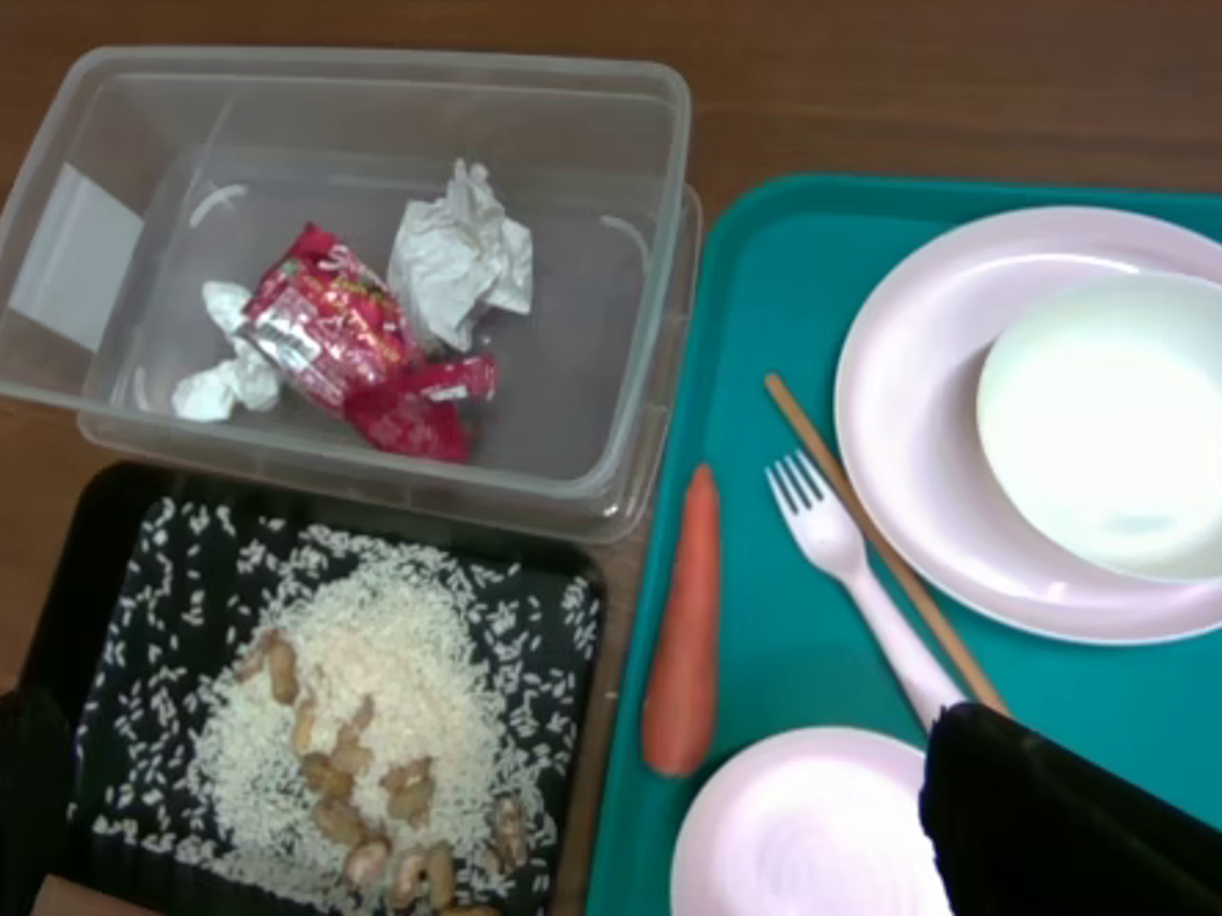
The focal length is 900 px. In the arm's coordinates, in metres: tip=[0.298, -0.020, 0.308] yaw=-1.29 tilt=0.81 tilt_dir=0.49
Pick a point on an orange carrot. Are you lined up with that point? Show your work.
Orange carrot: pixel (679, 685)
Where the gripper would land if lowered straight down: (654, 732)
Error right in the image: about 0.010 m
Error up in the image: about 0.018 m
Image right, in the arm's axes = (cos(yaw), sin(yaw)) = (cos(-1.29), sin(-1.29)) = (0.277, -0.961)
Image up, in the arm's axes = (-sin(yaw), cos(yaw)) = (0.961, 0.277)
Move = error right * image right + error up * image up = 0.010 * (0.277, -0.961) + 0.018 * (0.961, 0.277) = (0.020, -0.005) m
Goal = tip + move = (0.298, -0.020) + (0.020, -0.005) = (0.318, -0.025) m
Distance to move = sqrt(0.020^2 + (-0.005)^2) = 0.021 m
Lined up (within 0.02 m)? 0.021 >= 0.02, so no
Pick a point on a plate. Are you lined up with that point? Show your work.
Plate: pixel (1016, 255)
Where the gripper would land if lowered straight down: (654, 732)
Error right in the image: about 0.169 m
Error up in the image: about 0.201 m
Image right, in the arm's axes = (cos(yaw), sin(yaw)) = (cos(-1.29), sin(-1.29)) = (0.277, -0.961)
Image up, in the arm's axes = (-sin(yaw), cos(yaw)) = (0.961, 0.277)
Move = error right * image right + error up * image up = 0.169 * (0.277, -0.961) + 0.201 * (0.961, 0.277) = (0.240, -0.107) m
Goal = tip + move = (0.298, -0.020) + (0.240, -0.107) = (0.538, -0.127) m
Distance to move = sqrt(0.240^2 + (-0.107)^2) = 0.263 m
Lined up (within 0.02 m)? 0.263 >= 0.02, so no
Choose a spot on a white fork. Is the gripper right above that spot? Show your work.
White fork: pixel (826, 533)
Where the gripper would land if lowered straight down: (654, 732)
Error right in the image: about 0.075 m
Error up in the image: about 0.081 m
Image right, in the arm's axes = (cos(yaw), sin(yaw)) = (cos(-1.29), sin(-1.29)) = (0.277, -0.961)
Image up, in the arm's axes = (-sin(yaw), cos(yaw)) = (0.961, 0.277)
Move = error right * image right + error up * image up = 0.075 * (0.277, -0.961) + 0.081 * (0.961, 0.277) = (0.099, -0.050) m
Goal = tip + move = (0.298, -0.020) + (0.099, -0.050) = (0.397, -0.070) m
Distance to move = sqrt(0.099^2 + (-0.050)^2) = 0.111 m
Lined up (within 0.02 m)? 0.111 >= 0.02, so no
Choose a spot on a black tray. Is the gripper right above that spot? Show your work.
Black tray: pixel (128, 873)
Where the gripper would land if lowered straight down: (654, 732)
Error right in the image: about -0.250 m
Error up in the image: about -0.065 m
Image right, in the arm's axes = (cos(yaw), sin(yaw)) = (cos(-1.29), sin(-1.29)) = (0.277, -0.961)
Image up, in the arm's axes = (-sin(yaw), cos(yaw)) = (0.961, 0.277)
Move = error right * image right + error up * image up = -0.250 * (0.277, -0.961) + (-0.065) * (0.961, 0.277) = (-0.132, 0.222) m
Goal = tip + move = (0.298, -0.020) + (-0.132, 0.222) = (0.166, 0.202) m
Distance to move = sqrt((-0.132)^2 + 0.222^2) = 0.258 m
Lined up (within 0.02 m)? 0.258 >= 0.02, so no
